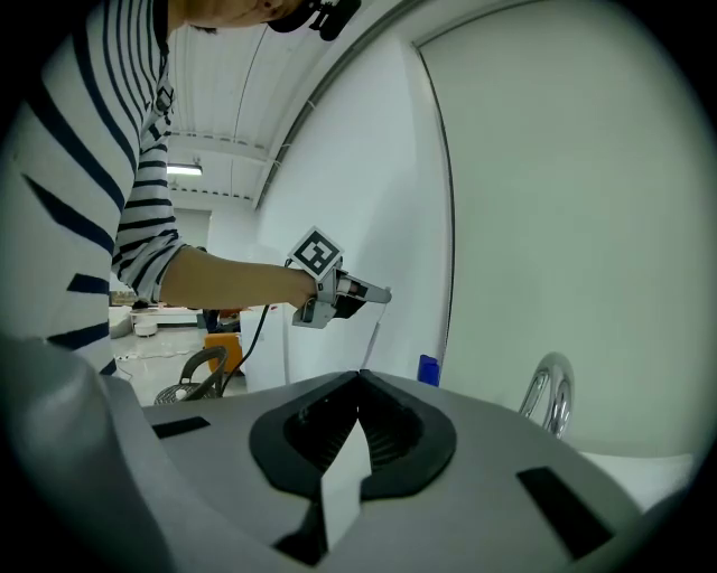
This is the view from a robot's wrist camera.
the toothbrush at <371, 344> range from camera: 0.47 meters
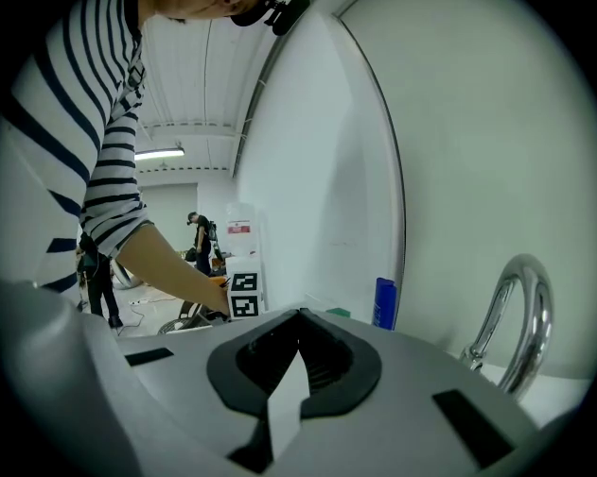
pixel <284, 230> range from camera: 0.78 meters
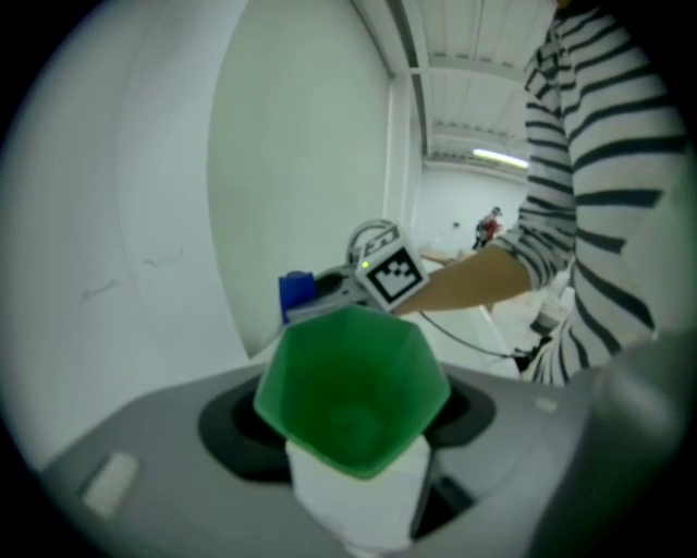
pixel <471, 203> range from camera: 3.65 meters
